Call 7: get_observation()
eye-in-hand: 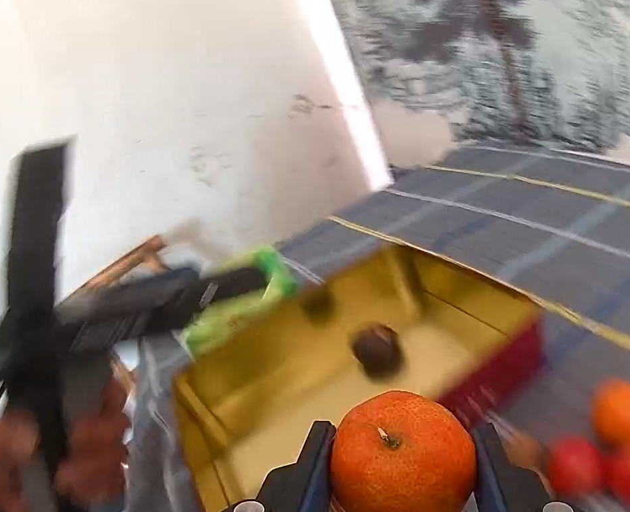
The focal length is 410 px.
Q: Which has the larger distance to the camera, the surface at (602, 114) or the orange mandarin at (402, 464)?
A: the surface at (602, 114)
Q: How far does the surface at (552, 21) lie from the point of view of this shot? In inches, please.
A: 22.5 inches
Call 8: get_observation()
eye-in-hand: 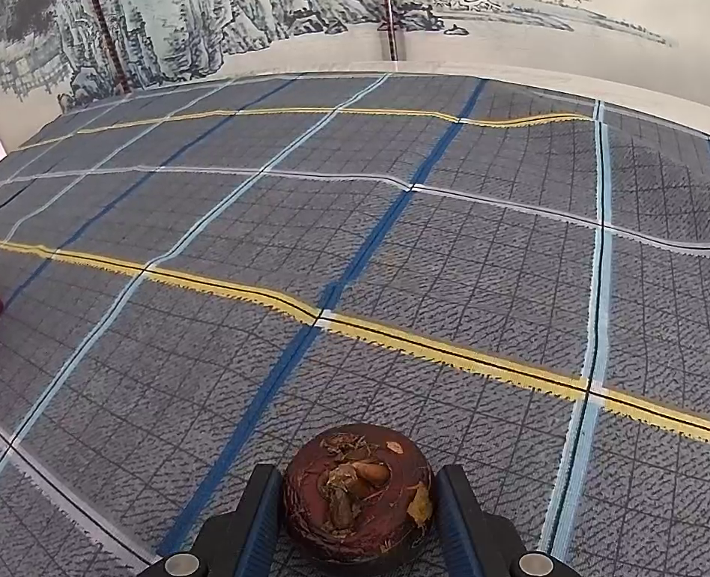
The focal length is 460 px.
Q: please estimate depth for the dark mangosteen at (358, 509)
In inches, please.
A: 3.9 inches
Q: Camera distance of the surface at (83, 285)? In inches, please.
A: 8.9 inches
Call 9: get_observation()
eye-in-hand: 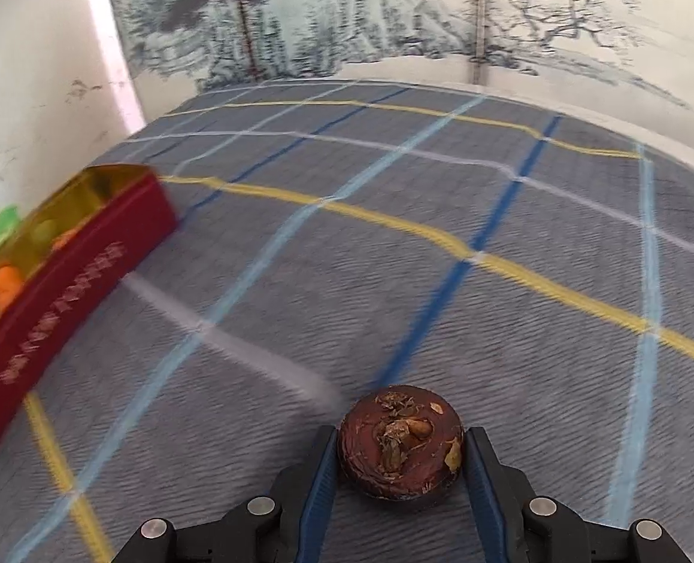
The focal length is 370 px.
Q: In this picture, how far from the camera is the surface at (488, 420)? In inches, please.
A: 4.8 inches
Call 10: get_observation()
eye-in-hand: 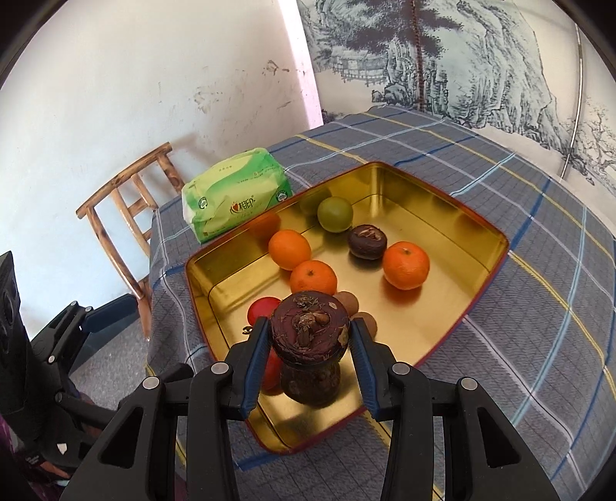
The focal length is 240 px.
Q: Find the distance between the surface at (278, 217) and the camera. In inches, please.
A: 8.9 inches
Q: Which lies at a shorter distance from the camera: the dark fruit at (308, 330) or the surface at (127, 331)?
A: the dark fruit at (308, 330)
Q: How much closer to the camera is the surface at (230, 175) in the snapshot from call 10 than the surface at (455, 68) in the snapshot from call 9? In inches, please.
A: 12.7 inches
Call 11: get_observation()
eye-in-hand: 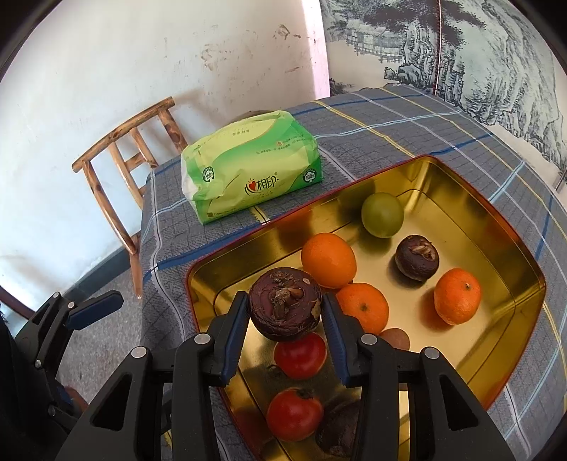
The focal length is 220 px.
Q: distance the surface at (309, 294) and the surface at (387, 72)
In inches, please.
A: 32.4 inches
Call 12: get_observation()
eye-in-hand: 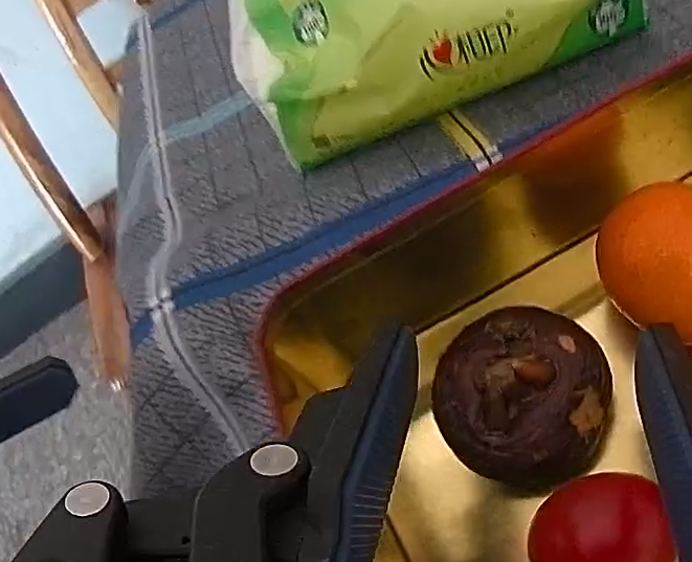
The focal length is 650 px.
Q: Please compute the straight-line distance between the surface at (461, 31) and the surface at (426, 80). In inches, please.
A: 0.7 inches
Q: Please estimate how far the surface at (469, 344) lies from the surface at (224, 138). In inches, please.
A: 6.0 inches
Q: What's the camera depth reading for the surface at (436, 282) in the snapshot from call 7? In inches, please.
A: 13.4 inches
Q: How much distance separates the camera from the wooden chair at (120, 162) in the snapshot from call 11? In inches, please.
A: 20.6 inches
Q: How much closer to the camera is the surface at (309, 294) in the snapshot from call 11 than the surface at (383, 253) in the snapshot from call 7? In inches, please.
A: 10.3 inches
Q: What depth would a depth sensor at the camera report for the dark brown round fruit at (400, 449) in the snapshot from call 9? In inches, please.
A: 3.9 inches
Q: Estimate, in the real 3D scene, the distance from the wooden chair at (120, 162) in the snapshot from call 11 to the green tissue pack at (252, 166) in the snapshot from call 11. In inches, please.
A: 24.9 inches
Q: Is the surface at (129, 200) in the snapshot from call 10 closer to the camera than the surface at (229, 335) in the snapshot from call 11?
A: no
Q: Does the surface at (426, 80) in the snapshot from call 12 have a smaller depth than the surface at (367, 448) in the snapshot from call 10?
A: no
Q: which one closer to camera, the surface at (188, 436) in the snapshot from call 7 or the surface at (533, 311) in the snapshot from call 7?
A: the surface at (533, 311) in the snapshot from call 7
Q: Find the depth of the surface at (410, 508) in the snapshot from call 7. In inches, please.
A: 3.3 inches
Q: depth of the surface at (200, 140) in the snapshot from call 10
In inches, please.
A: 30.8 inches
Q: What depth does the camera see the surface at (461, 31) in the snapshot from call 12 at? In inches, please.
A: 7.0 inches
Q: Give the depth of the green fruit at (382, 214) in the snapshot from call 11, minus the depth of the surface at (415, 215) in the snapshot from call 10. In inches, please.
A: -3.7 inches
